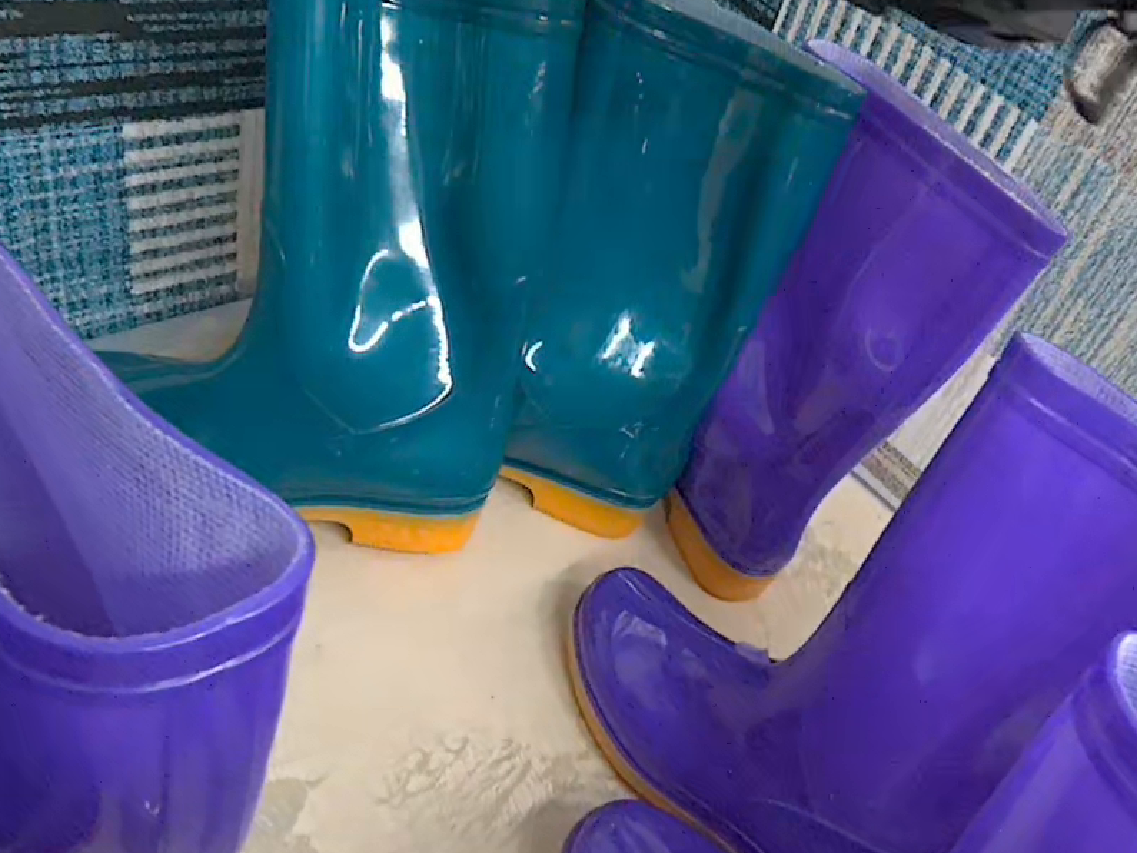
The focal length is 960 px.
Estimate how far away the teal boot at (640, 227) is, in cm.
48.7
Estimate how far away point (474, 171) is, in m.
0.446
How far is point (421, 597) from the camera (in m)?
0.514
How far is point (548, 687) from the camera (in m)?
0.509
